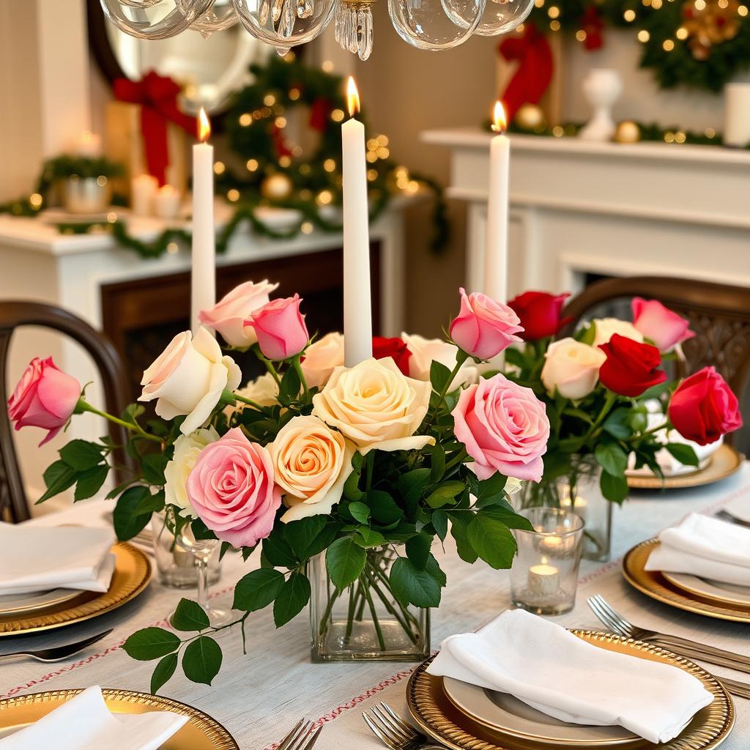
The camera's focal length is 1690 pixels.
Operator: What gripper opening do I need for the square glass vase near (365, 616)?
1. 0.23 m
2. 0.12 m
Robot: 2.
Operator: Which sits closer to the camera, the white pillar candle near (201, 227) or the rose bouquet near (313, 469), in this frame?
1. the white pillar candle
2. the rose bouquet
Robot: 2.
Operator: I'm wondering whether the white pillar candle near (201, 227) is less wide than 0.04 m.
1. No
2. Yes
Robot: 2.
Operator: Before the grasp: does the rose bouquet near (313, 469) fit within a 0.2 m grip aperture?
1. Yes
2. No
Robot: 2.
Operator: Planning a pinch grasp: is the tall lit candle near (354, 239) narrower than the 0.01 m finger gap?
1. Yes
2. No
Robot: 2.
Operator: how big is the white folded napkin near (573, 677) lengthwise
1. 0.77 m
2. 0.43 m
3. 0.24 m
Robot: 3.
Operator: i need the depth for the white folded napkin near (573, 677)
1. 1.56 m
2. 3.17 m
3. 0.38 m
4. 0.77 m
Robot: 1.
